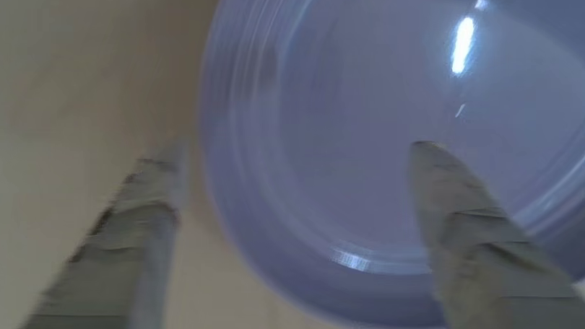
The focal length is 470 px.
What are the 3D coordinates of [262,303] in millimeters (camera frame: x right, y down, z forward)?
(-14, 66, 219)

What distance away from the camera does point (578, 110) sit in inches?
7.90

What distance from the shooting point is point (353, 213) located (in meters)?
0.20

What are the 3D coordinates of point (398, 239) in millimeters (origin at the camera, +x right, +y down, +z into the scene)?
(46, 33, 208)

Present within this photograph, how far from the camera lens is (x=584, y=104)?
20.0 cm

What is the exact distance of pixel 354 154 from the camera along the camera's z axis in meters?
0.19

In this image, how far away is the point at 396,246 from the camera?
0.21 m

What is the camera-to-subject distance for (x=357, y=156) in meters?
0.19

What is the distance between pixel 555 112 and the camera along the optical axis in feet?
0.65

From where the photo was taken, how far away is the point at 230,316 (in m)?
0.22

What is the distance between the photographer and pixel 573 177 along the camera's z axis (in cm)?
21.0

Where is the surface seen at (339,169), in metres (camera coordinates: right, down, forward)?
(0.019, 0.002, 0.189)
